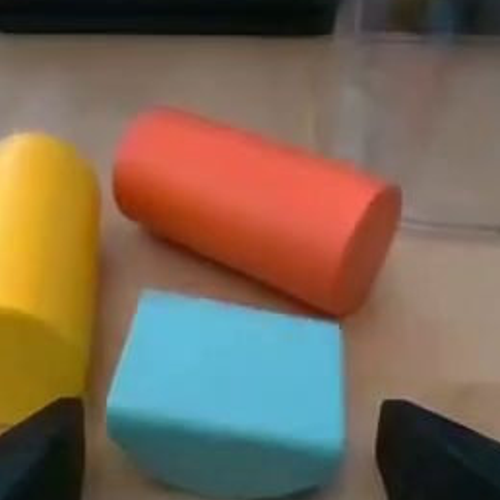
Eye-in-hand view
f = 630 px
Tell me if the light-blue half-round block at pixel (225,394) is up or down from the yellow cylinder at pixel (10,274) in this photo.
down
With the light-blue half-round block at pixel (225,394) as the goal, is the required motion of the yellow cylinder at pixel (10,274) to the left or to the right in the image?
right
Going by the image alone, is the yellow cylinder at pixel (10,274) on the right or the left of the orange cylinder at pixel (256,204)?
left
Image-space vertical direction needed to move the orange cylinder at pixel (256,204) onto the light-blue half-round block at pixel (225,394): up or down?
down
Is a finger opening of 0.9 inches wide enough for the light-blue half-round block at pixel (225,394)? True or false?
false
